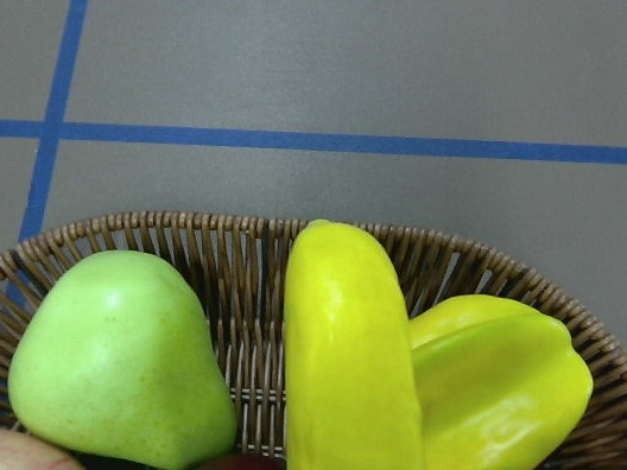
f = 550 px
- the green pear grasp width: 6.9cm.
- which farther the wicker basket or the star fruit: The wicker basket.
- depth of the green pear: 17.6cm.
